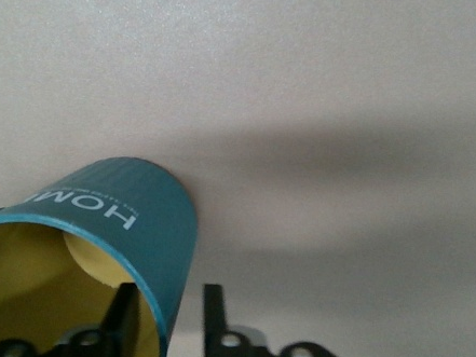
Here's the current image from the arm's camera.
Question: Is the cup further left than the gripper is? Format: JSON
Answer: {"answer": true}

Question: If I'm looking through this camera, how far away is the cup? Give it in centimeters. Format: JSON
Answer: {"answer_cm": 19.7}

